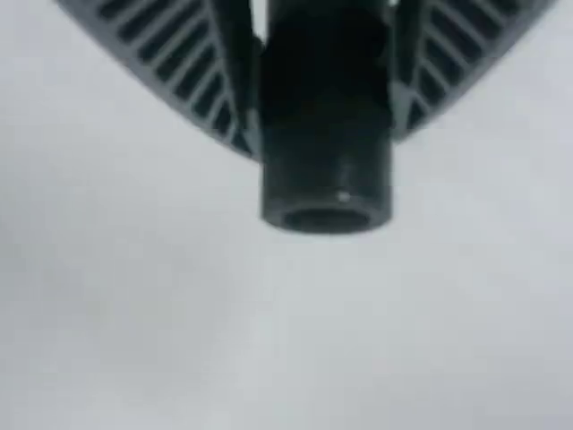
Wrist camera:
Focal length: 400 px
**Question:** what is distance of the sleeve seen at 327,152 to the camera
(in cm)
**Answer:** 8.6

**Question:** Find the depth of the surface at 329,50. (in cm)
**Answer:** 8.7

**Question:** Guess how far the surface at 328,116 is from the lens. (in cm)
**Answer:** 8.6

